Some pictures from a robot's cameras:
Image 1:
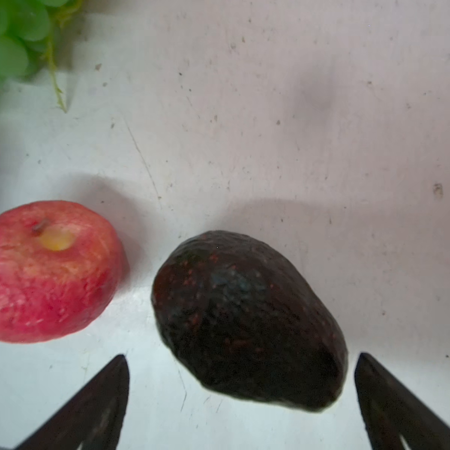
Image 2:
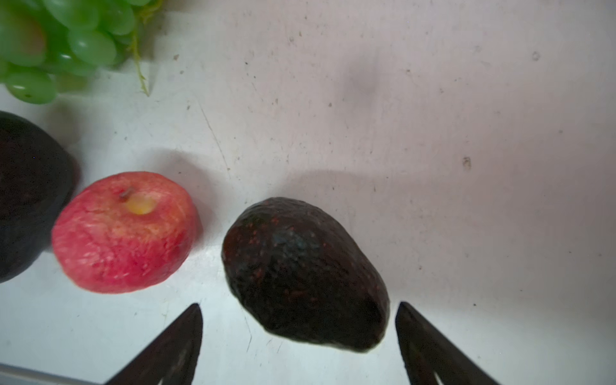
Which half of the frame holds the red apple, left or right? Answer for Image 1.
left
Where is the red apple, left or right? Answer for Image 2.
left
